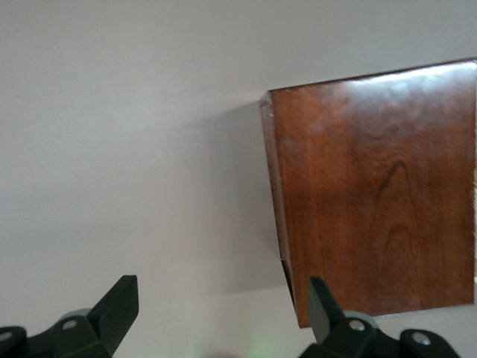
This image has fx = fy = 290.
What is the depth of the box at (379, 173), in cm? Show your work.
Real span: about 33.8 cm
Edges: (366, 76), (400, 313)
Apparent span = sqrt((400 - 366)^2 + (313 - 76)^2) = 239 px
Depth = focal length * real span / apparent span = 290 * 33.8 / 239 = 41.0 cm
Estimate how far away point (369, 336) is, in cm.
9.8
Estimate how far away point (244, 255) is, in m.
0.633
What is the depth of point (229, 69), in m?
0.553
